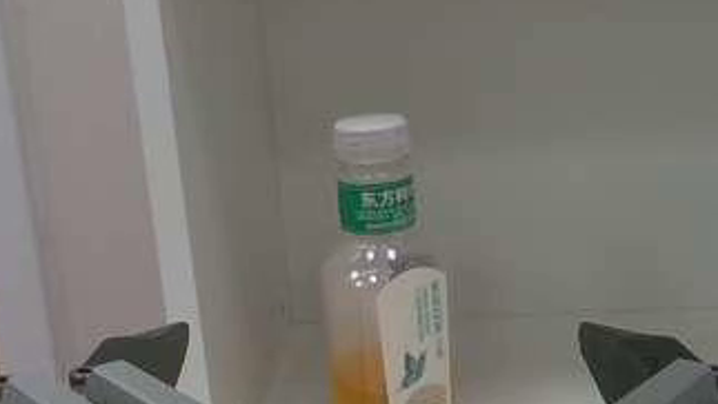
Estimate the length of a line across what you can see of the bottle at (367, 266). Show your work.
True span ~ 5.5 cm
Opposite edges: (324, 270), (424, 262)
Apparent span = sqrt((424 - 324)**2 + (270 - 262)**2) = 100 px
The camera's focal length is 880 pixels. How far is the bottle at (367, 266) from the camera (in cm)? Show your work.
Distance = focal length * true span / apparent span = 880 * 5.5 / 100 = 48.4 cm
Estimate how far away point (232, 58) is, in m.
0.56
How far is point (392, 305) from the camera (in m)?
0.45
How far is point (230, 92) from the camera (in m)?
0.55
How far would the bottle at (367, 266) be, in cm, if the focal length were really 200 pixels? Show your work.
Distance = focal length * true span / apparent span = 200 * 5.5 / 100 = 11.0 cm
